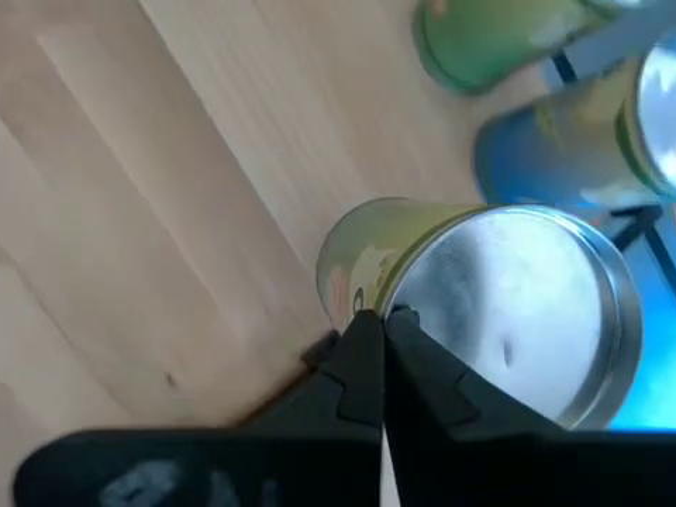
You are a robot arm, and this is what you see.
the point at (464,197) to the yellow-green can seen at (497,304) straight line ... 14.3 centimetres.
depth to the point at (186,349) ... 34.0 centimetres.
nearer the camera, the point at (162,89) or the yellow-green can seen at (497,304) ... The yellow-green can seen at (497,304).
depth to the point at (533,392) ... 13.4 centimetres.
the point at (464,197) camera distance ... 26.3 centimetres.
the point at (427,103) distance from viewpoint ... 25.6 centimetres.
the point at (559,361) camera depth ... 13.4 centimetres.
